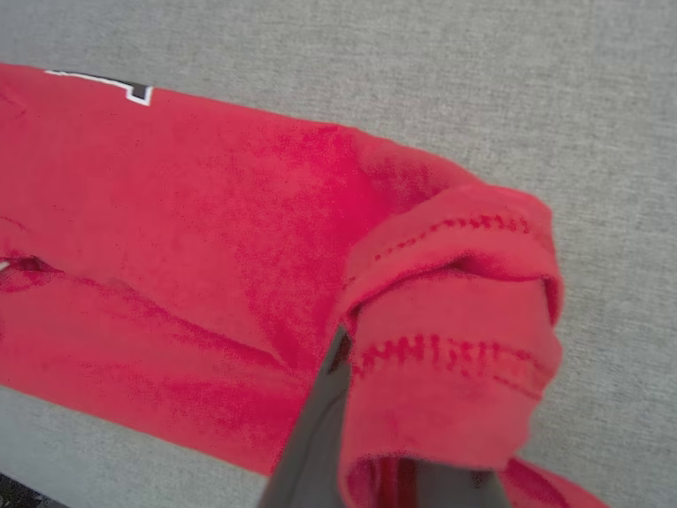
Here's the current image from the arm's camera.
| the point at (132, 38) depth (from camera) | 209 mm. |
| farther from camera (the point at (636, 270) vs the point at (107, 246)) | The point at (107, 246). |
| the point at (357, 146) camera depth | 166 mm. |
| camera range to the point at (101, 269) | 193 mm. |
